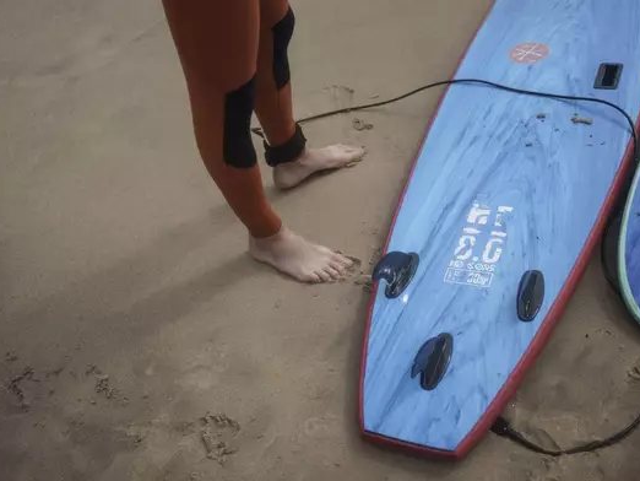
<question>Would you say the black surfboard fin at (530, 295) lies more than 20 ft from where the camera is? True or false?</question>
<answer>false</answer>
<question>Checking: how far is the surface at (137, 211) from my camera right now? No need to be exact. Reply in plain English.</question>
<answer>The distance between the lens and the surface at (137, 211) is 10 ft.</answer>
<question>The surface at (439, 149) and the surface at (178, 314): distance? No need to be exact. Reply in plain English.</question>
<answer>The distance of the surface at (439, 149) from the surface at (178, 314) is about 3 ft.</answer>
